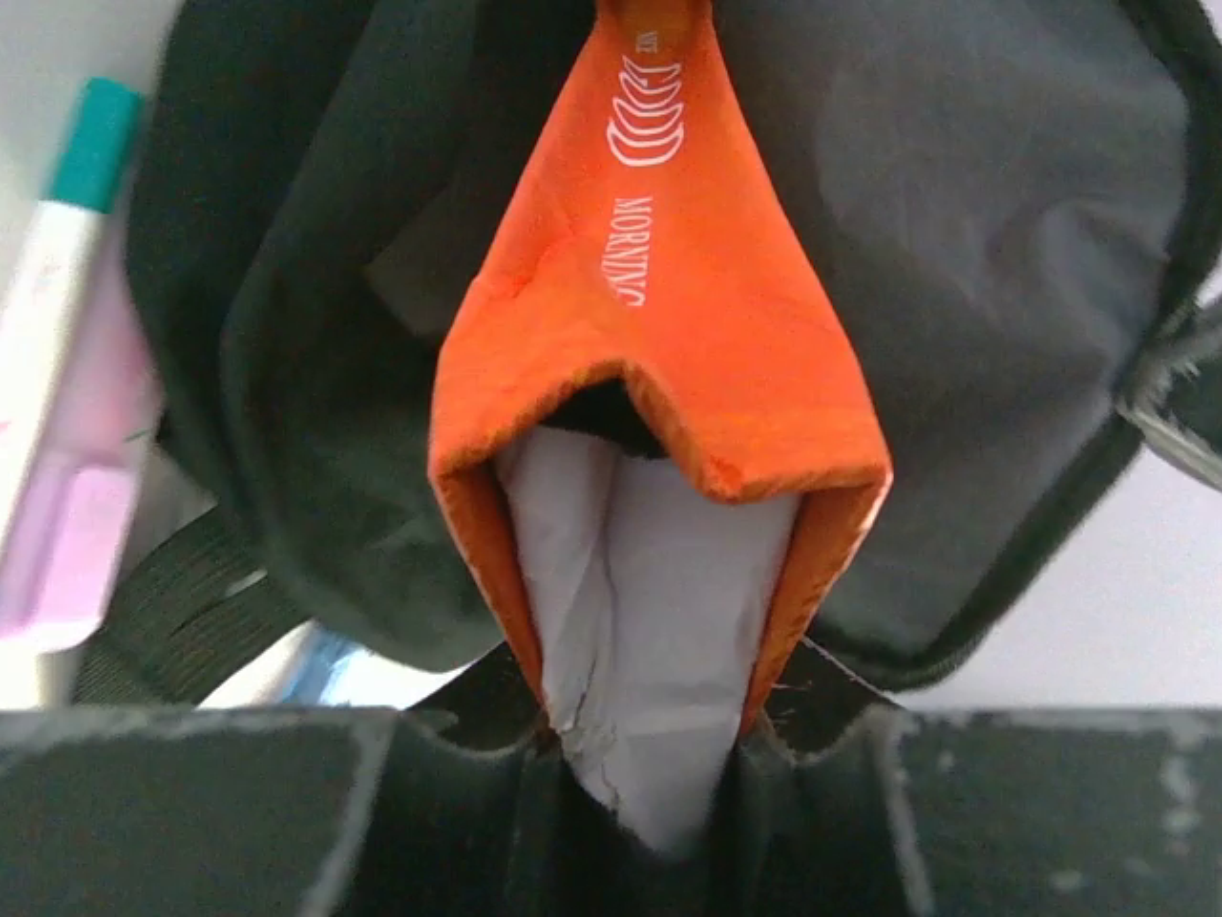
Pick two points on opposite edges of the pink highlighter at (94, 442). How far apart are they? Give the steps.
Actual size ≈ 2.4 cm
Endpoints: (46, 425), (143, 459)
Size in the image = √((143 - 46)² + (459 - 425)²) = 103 px
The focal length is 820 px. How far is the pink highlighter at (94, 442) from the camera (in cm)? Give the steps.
Depth = focal length · actual size / size in the image = 820 · 2.4 / 103 = 19.1 cm
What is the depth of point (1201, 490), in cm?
65.2
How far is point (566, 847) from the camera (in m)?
0.061
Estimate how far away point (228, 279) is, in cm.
20.2
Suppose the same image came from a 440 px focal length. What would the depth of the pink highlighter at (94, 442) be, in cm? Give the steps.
Depth = focal length · actual size / size in the image = 440 · 2.4 / 103 = 10.3 cm
